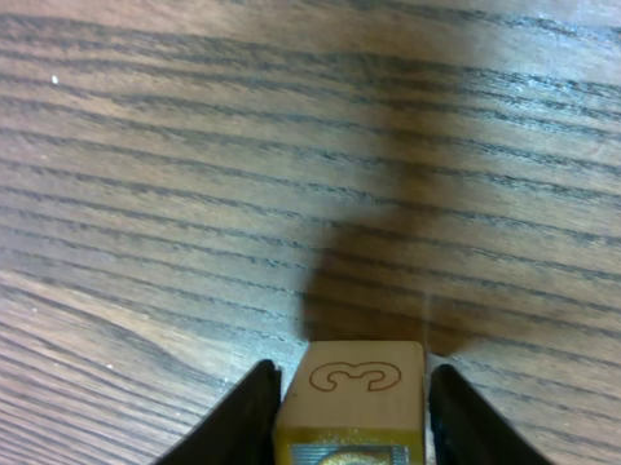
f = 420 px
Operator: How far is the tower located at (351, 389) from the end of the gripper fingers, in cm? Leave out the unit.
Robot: 1.0
